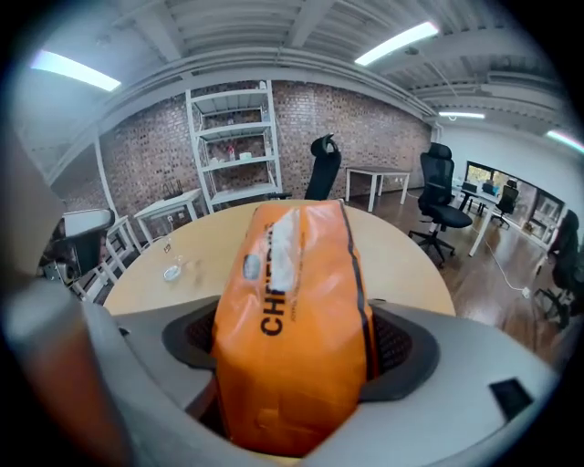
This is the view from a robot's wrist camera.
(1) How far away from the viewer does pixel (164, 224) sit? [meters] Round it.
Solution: 1.73 meters.
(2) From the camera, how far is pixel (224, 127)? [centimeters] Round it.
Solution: 127 centimeters.
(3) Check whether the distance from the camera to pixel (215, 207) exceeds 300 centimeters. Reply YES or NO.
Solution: NO.
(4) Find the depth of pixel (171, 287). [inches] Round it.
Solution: 10 inches.
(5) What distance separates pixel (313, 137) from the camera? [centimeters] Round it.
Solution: 224 centimeters.
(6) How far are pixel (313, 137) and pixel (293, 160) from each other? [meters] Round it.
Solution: 0.59 meters.
